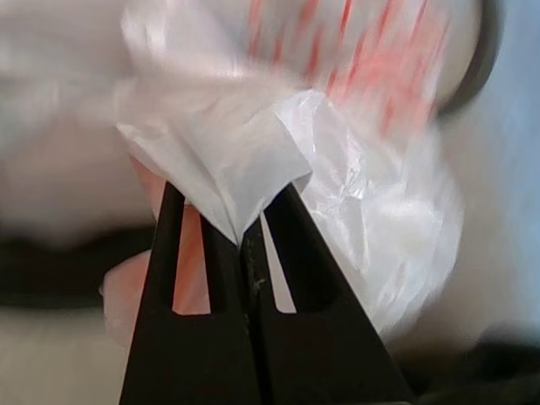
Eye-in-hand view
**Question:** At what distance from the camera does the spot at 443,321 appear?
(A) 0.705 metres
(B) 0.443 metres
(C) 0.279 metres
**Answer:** (A) 0.705 metres

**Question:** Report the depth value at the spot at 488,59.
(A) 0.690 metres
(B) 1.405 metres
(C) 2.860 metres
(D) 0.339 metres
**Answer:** (A) 0.690 metres

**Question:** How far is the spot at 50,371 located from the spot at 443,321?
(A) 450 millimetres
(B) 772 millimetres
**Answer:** (A) 450 millimetres

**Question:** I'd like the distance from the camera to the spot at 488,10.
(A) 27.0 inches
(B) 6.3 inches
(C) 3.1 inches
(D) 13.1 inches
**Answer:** (A) 27.0 inches

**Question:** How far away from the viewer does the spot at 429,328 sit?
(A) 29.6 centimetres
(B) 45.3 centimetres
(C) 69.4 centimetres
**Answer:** (C) 69.4 centimetres

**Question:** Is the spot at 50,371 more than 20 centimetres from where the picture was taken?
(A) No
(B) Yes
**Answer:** (B) Yes

